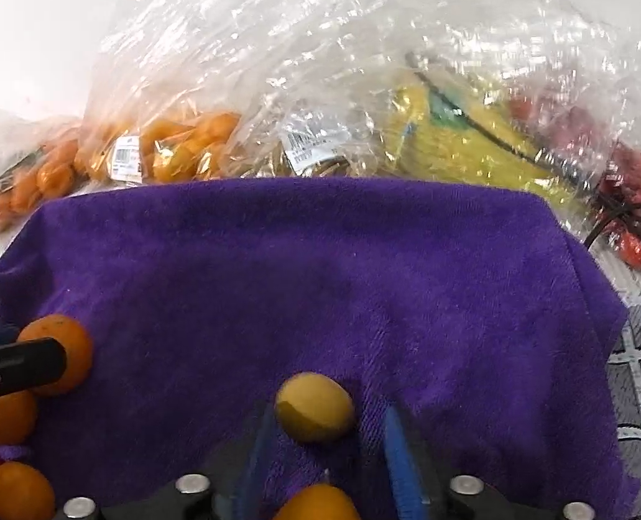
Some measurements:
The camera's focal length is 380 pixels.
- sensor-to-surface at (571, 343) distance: 104 millimetres
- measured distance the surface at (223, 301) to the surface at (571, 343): 152 millimetres
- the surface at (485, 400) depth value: 122 millimetres
